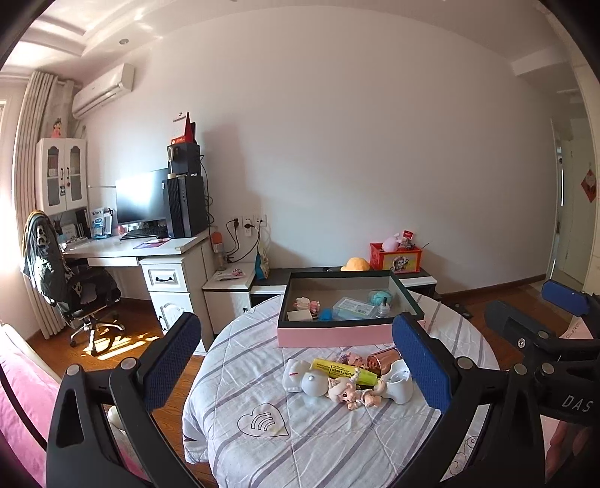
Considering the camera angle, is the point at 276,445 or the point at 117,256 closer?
the point at 276,445

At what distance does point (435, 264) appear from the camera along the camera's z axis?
164.9 centimetres

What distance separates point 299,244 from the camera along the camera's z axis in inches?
64.31

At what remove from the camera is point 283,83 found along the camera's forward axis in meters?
1.353

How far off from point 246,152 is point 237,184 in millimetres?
230

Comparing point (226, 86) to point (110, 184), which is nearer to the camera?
point (226, 86)

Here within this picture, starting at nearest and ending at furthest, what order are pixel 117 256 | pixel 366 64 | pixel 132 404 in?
pixel 132 404 → pixel 117 256 → pixel 366 64

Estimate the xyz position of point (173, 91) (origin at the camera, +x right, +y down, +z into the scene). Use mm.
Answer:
(-968, -1244, 1351)

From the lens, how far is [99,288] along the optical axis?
1276 millimetres

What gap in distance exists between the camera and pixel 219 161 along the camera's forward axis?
149.6 cm

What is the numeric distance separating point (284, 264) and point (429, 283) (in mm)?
1021

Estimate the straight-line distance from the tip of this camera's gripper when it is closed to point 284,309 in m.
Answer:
0.347

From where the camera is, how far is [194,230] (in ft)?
4.342

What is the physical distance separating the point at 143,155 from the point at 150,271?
3.402ft

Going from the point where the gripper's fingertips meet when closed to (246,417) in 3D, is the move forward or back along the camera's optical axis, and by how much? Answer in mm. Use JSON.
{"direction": "forward", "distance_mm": 119}

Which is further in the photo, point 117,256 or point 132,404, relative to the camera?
point 117,256

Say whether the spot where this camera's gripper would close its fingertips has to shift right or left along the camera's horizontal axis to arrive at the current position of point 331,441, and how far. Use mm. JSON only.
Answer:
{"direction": "right", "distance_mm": 47}

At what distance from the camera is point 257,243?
1610 millimetres

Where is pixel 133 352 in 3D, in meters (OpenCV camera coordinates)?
(-1.148, 0.754, 1.223)

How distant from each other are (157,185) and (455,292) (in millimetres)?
2597

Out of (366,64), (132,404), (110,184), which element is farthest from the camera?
(110,184)

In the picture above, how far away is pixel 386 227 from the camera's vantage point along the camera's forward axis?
62.44 inches

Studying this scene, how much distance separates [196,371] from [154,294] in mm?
523

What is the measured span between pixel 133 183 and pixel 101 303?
932 millimetres

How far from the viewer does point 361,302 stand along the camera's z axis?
485 mm

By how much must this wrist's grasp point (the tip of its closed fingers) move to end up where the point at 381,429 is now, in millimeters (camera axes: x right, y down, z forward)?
(115, 203, 84)

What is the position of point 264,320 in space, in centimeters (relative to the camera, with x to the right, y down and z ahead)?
(-6.7, 16.5, 50.0)
